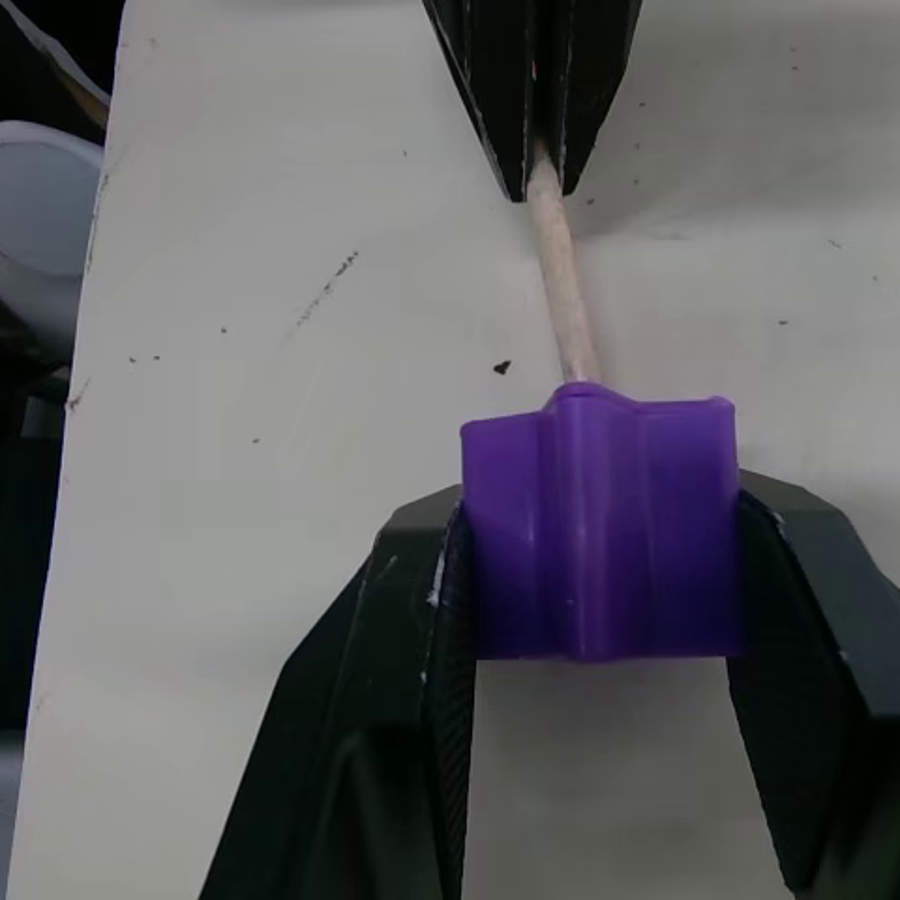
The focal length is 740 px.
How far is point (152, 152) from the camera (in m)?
0.13
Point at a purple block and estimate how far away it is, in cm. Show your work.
Position in the image: (600, 495)
Edges: (597, 386), (605, 658)
Size in the image = sqrt((605 - 597)**2 + (658 - 386)**2) = 272 px
Actual size ~ 2.9 cm
Depth = focal length * actual size / size in the image = 740 * 2.9 / 272 = 7.9 cm
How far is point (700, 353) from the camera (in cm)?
11.0
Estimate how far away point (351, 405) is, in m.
0.11
